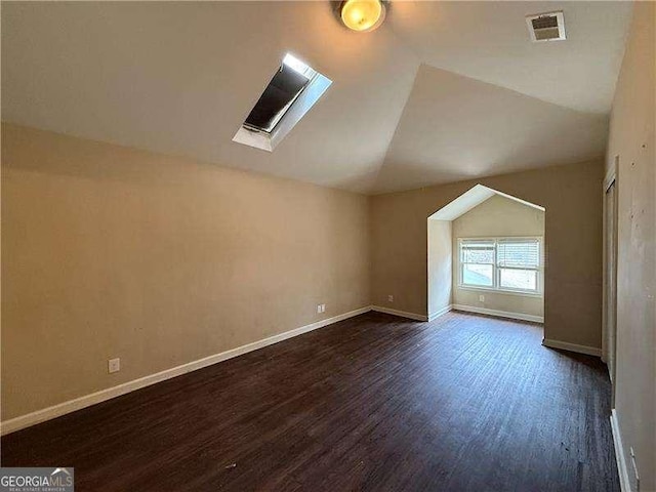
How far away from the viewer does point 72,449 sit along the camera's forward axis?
1.93 m

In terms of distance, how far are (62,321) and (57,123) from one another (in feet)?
5.53

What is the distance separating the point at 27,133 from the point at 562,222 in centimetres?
582

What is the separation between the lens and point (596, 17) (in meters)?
1.67

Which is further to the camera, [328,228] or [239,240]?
[328,228]

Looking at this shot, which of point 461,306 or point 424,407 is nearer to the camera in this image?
point 424,407

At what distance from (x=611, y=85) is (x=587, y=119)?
0.62 m

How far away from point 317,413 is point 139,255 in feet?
7.64

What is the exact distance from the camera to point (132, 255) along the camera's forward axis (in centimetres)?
272

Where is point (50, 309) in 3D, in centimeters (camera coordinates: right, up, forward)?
(-237, -54, 229)

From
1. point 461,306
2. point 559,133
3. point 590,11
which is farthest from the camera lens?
point 461,306

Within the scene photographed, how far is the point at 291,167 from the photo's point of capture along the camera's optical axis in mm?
3871

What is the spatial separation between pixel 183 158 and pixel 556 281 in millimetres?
5032

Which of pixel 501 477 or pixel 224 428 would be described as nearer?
pixel 501 477

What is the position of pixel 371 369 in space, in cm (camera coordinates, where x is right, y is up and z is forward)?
(50, -143, 311)

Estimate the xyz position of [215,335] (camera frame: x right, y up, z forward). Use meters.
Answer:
(-1.39, -1.11, 3.33)

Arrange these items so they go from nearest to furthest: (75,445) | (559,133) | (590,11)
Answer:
(590,11)
(75,445)
(559,133)

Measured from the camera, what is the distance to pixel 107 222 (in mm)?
2566

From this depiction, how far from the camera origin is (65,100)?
6.84ft

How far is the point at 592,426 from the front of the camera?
6.83 feet

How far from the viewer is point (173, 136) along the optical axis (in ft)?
9.00

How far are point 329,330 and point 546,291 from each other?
3.21 meters

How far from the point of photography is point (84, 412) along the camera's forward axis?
2.36 m
